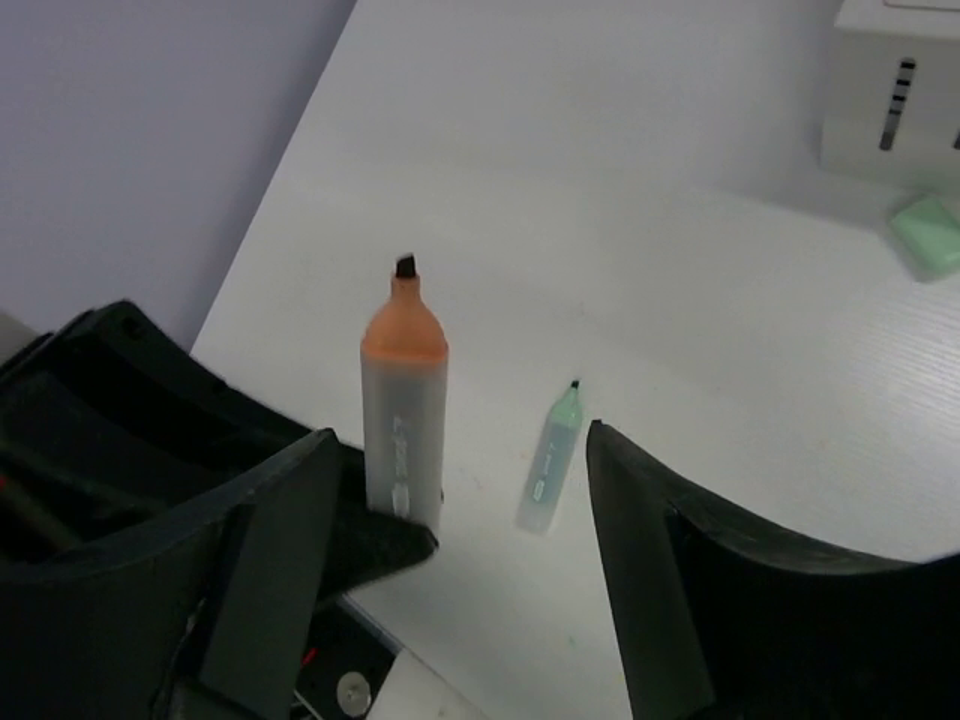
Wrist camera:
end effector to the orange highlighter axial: 1.7 cm
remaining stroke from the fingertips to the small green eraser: 17.6 cm
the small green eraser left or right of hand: right
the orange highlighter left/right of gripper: left
